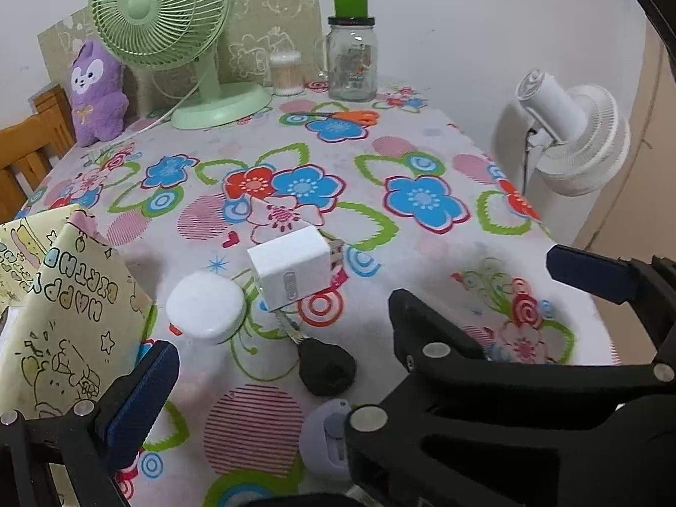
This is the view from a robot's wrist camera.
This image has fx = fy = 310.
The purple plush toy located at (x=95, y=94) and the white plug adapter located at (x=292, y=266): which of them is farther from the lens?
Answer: The purple plush toy.
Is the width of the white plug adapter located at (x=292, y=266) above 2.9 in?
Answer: No.
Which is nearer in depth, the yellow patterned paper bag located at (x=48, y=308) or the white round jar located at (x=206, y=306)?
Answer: The yellow patterned paper bag.
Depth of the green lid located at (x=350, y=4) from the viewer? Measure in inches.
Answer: ~12.7 in.
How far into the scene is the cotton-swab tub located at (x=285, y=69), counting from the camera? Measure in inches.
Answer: ~17.5 in.
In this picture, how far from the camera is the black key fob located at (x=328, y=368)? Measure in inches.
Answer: ~6.4 in.
